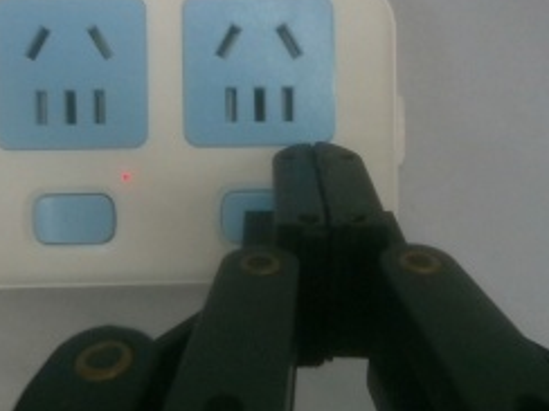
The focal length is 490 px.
- If a line-scan sensor read this frame column by column starting from the left edge, which would it capture first, the blue switch or the socket?
(A) the blue switch (B) the socket
- (A)
- Would a computed width ratio of the socket over the blue switch above one be a mistake?
(A) no (B) yes
- (A)
- If someone subtracted the length of the blue switch from the length of the socket and got a negative number, did they make an error?
(A) no (B) yes
- (B)
- Would the blue switch have to move rightward in the picture to reach its centre?
(A) no (B) yes
- (B)
